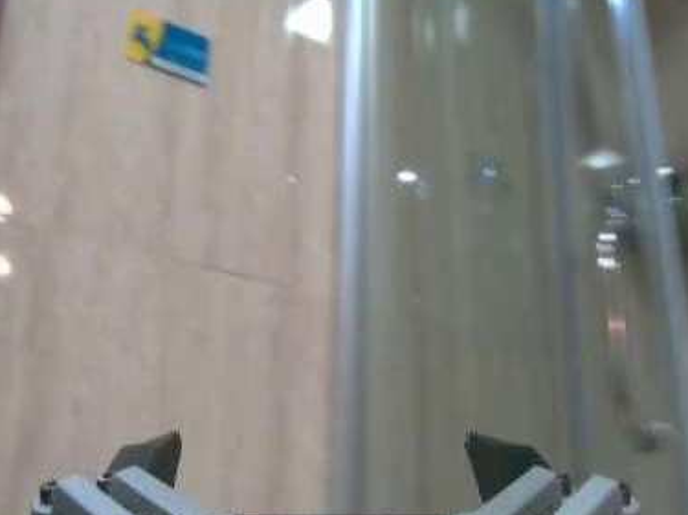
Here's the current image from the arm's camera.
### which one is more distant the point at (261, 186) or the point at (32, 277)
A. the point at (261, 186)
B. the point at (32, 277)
A

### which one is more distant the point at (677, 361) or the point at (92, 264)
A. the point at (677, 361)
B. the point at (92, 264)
B

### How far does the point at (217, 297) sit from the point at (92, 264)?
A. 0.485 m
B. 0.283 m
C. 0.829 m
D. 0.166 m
D

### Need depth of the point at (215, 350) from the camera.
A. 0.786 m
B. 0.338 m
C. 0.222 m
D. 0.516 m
A

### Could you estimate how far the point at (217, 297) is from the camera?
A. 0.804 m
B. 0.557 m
A

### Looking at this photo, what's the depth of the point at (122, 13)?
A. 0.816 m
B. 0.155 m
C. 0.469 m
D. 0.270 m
A

